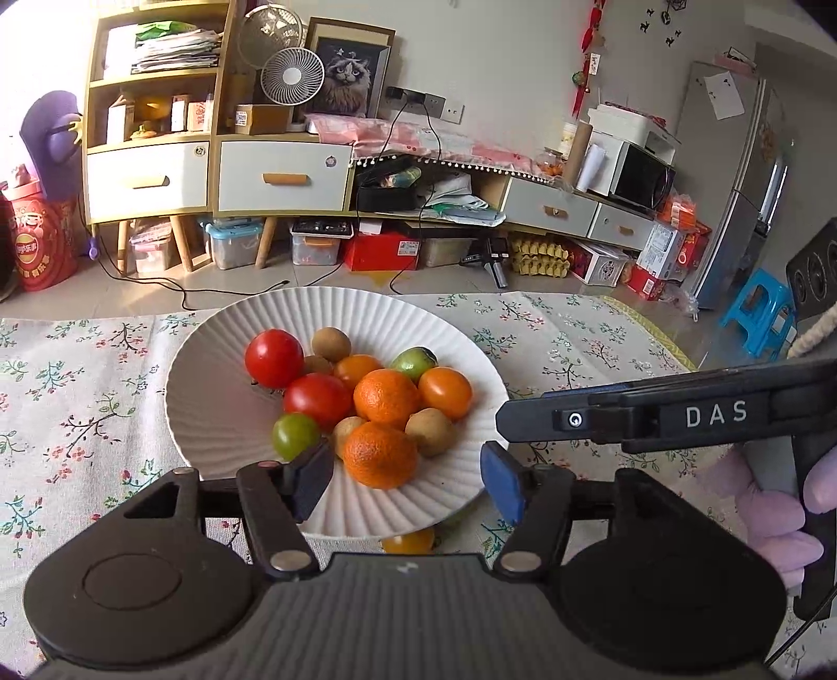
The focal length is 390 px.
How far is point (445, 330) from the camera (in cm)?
29.3
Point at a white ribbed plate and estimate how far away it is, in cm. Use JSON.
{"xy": [210, 397], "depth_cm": 20.8}
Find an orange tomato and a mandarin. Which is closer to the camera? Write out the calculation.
Orange tomato: pixel (445, 393), depth ≈ 22.8 cm
Mandarin: pixel (379, 454), depth ≈ 17.9 cm
Compare the depths: 17.9 < 22.8
Closer to the camera: mandarin
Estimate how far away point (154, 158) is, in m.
0.745
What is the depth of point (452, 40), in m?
1.042
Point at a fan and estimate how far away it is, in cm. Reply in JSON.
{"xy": [291, 78], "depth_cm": 85.6}
